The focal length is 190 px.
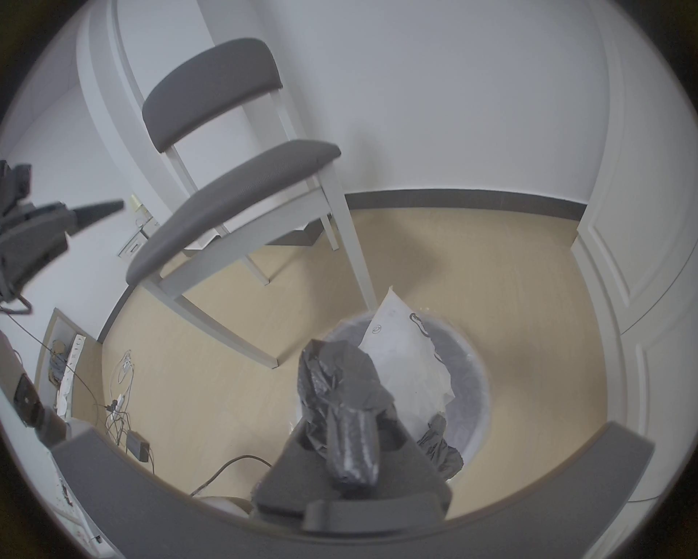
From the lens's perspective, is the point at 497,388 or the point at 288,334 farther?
the point at 288,334

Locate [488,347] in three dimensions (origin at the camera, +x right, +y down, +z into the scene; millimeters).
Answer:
(338, 164, 377)

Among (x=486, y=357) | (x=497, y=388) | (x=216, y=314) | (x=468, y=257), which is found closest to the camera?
(x=497, y=388)

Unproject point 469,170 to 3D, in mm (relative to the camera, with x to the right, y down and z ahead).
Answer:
(468, -424, 591)

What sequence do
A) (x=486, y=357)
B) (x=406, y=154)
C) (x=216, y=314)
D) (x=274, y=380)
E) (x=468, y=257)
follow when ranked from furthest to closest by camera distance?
1. (x=216, y=314)
2. (x=406, y=154)
3. (x=468, y=257)
4. (x=274, y=380)
5. (x=486, y=357)

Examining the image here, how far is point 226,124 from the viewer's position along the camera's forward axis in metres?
0.46

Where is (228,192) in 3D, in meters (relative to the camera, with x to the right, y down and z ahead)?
(-0.151, -0.109, 0.198)

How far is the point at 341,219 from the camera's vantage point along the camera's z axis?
27.9 cm

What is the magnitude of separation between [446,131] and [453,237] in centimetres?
39.0

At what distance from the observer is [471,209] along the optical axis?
0.70 meters

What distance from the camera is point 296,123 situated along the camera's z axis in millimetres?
623

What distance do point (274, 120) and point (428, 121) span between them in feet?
1.79

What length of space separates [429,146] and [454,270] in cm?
47.4

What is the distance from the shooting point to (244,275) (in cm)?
85.1

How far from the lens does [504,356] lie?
0.35 meters

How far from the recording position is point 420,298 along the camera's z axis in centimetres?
52.1

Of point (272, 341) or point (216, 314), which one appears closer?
point (272, 341)

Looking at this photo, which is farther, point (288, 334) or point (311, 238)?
point (311, 238)

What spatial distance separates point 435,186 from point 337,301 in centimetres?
62.1

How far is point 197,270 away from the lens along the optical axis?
9.09 inches

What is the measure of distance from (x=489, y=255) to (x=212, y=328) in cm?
79.5

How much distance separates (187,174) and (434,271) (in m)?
0.81

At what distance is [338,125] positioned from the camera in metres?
0.63
